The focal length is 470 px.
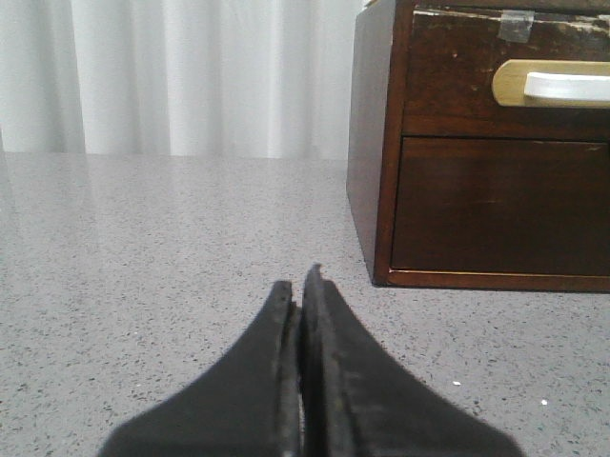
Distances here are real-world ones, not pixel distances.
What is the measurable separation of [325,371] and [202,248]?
0.355 metres

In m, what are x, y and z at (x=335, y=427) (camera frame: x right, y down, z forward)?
(0.004, 0.032, 0.068)

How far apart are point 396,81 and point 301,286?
0.539 feet

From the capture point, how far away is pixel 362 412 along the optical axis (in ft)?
0.205

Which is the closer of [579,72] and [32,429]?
[32,429]

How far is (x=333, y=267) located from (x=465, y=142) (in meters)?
0.145

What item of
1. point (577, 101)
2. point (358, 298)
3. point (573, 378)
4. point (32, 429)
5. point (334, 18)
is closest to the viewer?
point (32, 429)

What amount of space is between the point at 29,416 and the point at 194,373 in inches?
3.17

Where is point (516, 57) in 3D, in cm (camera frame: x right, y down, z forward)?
(13.5, -9.6, 30.2)

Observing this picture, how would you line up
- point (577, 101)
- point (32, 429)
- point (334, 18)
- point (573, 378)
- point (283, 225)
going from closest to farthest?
1. point (32, 429)
2. point (573, 378)
3. point (577, 101)
4. point (283, 225)
5. point (334, 18)

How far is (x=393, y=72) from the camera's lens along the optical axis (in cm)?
30.8

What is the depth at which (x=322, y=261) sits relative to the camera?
0.398 m

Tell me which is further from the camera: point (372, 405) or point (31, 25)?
point (31, 25)

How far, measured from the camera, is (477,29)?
297 mm

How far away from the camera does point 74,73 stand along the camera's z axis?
2.416 ft

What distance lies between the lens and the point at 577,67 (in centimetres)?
30.0

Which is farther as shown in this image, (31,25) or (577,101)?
(31,25)

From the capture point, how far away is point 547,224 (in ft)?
1.108

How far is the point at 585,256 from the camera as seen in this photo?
34.5 centimetres

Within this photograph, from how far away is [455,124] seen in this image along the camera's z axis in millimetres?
315

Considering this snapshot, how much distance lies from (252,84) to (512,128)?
49.9cm

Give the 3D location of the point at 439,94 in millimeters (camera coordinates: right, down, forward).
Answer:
(89, -75, 310)

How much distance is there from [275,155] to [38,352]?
0.544 m
